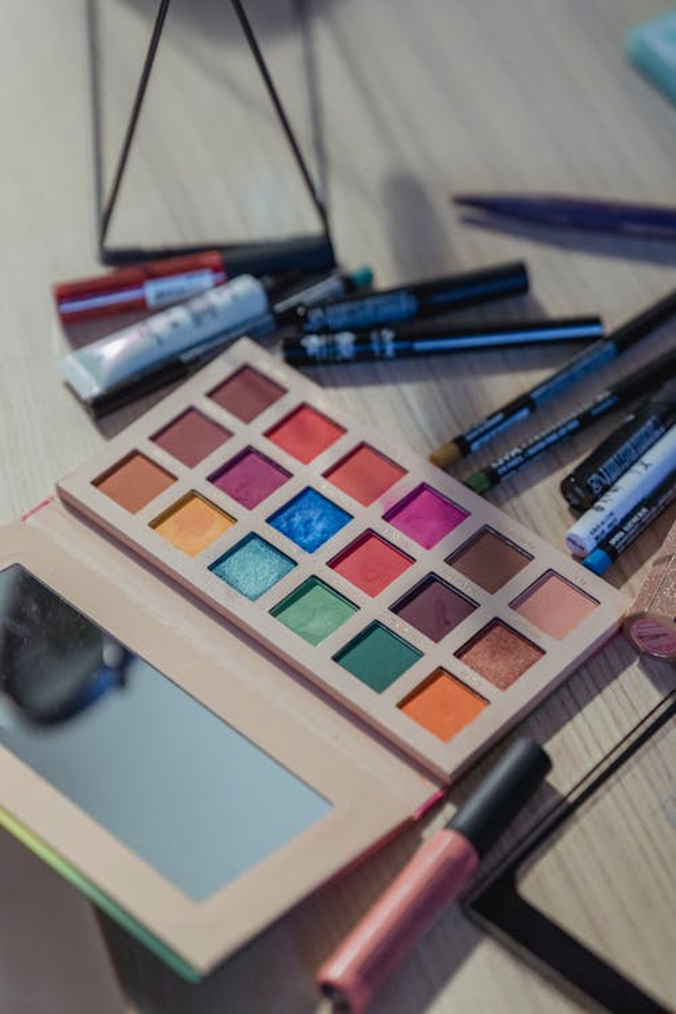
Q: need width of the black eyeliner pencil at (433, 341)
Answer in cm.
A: 1.2 cm.
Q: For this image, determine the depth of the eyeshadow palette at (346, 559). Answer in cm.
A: 74.9 cm.
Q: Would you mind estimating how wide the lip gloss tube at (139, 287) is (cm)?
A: 1.8 cm.
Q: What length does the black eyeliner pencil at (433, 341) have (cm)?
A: 12.5 cm.
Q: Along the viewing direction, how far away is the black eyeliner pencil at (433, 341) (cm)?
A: 81.5 cm.
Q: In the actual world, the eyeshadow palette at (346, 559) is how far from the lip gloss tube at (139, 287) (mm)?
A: 156 mm.
